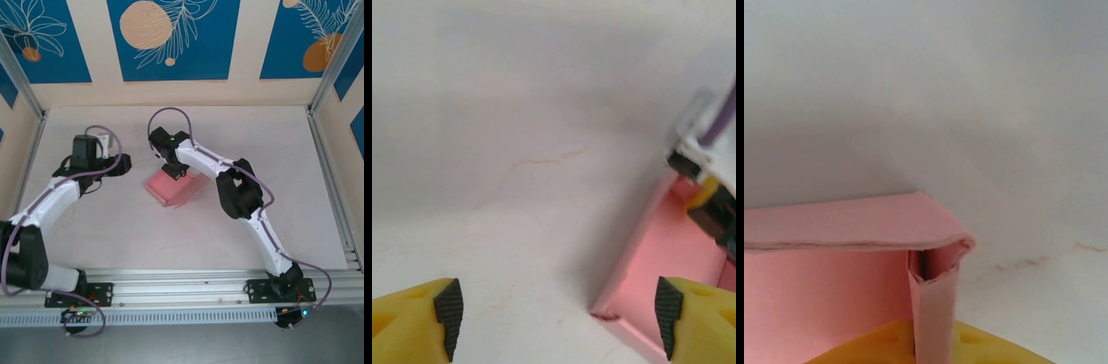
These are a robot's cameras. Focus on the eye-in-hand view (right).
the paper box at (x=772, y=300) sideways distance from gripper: 3.9 centimeters left
